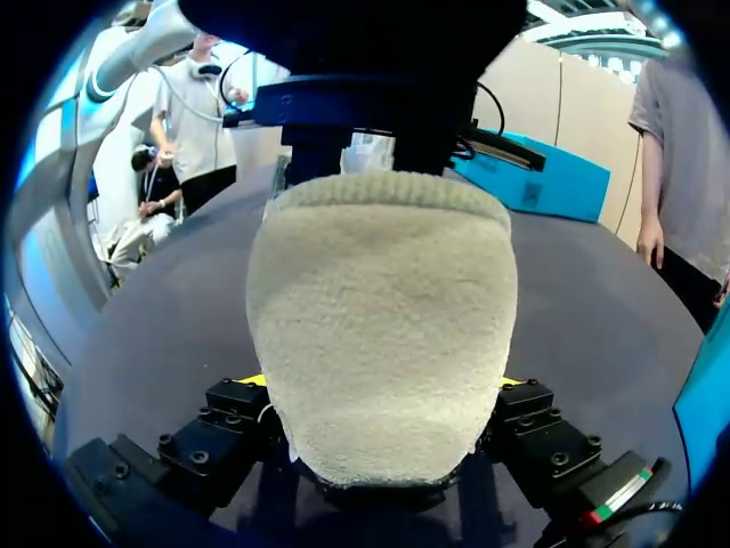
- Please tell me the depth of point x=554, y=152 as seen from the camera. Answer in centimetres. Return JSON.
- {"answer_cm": 30.2}
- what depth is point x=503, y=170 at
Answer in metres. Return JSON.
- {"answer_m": 0.382}
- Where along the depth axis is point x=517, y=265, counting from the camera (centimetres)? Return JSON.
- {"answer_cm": 24.6}
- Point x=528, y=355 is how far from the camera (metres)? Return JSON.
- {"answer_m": 0.145}
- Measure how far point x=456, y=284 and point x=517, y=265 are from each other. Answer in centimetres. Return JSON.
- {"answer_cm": 24.5}
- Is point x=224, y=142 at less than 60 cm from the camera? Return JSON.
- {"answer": false}
